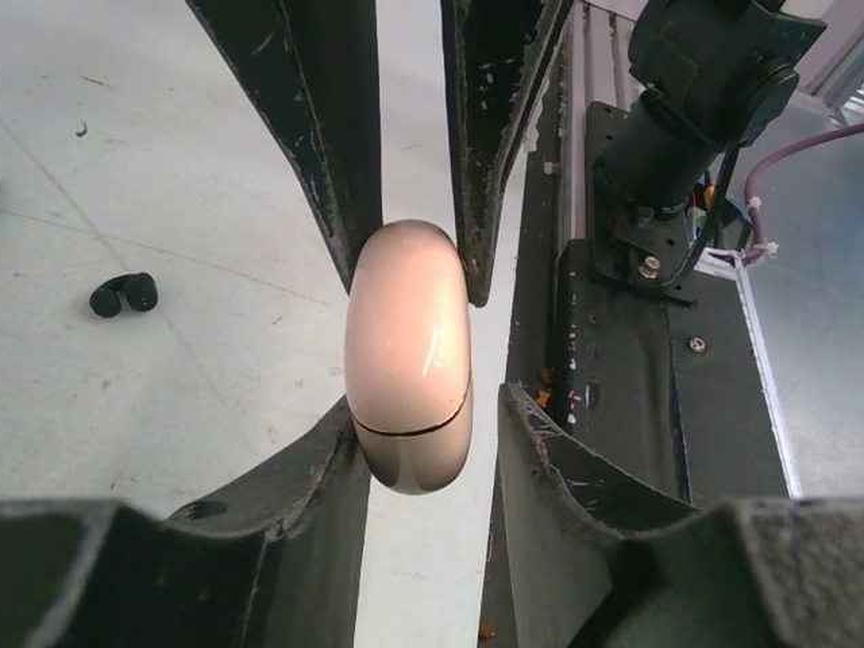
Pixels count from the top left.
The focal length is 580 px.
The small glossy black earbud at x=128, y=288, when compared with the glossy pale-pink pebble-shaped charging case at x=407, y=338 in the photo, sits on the left.
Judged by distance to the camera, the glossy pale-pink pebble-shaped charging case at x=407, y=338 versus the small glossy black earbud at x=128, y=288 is closer.
